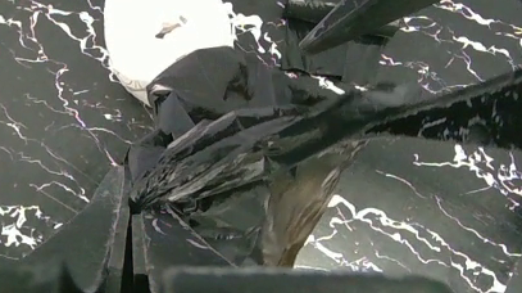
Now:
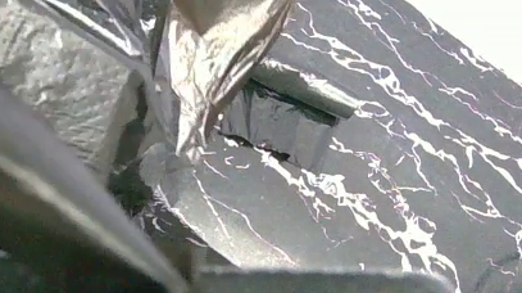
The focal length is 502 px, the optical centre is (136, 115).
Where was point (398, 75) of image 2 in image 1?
out of view
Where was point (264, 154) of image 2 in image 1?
[321, 79]
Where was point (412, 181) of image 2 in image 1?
[462, 79]
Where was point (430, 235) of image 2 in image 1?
hidden
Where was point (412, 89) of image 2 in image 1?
out of view
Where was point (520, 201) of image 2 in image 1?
out of view
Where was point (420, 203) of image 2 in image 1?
hidden
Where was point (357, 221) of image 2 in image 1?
hidden
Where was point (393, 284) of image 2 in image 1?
on the gripper
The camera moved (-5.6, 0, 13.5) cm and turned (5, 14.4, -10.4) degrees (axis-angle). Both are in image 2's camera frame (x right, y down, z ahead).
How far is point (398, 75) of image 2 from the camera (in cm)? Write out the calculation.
Same point in image 1: out of view, so can't triangulate
Estimated depth: about 52.2 cm
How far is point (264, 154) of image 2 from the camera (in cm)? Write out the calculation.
Same point in image 1: (321, 79)
Lens distortion: small
Corrected for the turn = (321, 79) rotated by (-5, -14.4, 10.4) degrees = (187, 145)
Disparity in x = 187 - 264 = -77 px
Pixels from centre = 187 - 136 = 51 px
Depth = (focal length * move right - pixels from centre * move ahead) / disparity = (502 * (-5.6) - 51 * 13.5) / (-77) = (-2811.2 - 688.5) / (-77) = -3499.7 / (-77) = 45.5 cm
